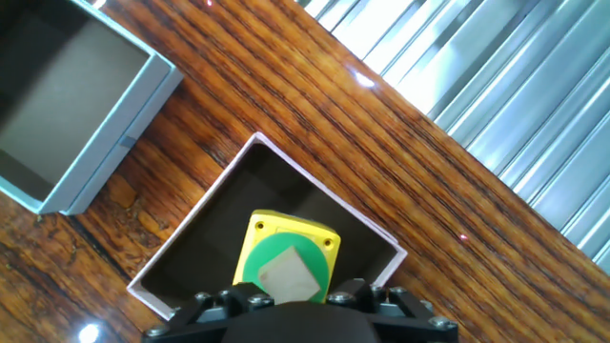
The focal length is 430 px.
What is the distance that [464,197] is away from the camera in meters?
0.393

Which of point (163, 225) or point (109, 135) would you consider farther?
point (163, 225)

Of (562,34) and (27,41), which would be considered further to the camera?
(562,34)

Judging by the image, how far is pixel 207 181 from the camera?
0.387 m

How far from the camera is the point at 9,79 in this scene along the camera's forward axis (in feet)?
1.230

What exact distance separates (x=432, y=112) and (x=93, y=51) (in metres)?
0.307

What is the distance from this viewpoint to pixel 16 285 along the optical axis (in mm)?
378

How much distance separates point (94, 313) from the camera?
380 mm

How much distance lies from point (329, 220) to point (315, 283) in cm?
11.7

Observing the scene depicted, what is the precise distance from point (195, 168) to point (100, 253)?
0.112 m

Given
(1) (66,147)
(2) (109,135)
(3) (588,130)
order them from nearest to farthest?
(2) (109,135) < (1) (66,147) < (3) (588,130)

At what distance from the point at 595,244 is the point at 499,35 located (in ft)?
0.691

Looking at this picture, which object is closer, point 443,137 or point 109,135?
point 109,135

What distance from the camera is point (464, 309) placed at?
0.389 metres

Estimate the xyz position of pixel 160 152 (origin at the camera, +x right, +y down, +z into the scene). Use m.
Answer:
(-0.132, -0.013, 0.386)

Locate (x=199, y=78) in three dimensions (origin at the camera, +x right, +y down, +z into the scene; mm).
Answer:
(-98, -80, 390)

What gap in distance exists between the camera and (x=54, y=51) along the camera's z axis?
1.240 ft

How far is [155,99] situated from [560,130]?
1.193ft

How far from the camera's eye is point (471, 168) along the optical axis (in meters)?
0.394

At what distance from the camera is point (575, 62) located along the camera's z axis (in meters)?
0.402

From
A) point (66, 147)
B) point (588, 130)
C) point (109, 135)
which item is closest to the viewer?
point (109, 135)

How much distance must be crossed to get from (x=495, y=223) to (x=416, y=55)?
16.9cm

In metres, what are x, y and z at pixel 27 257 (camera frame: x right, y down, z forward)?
(-0.247, 0.079, 0.380)
